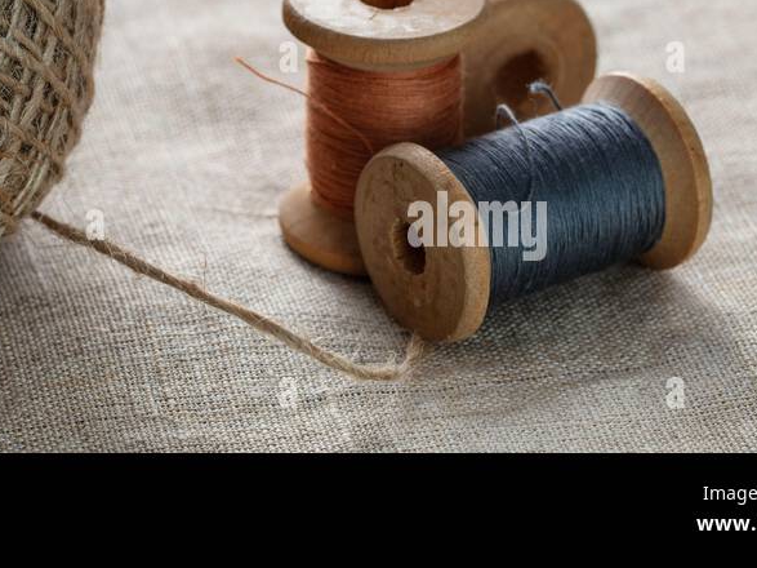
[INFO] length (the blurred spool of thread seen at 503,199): 1.7 inches
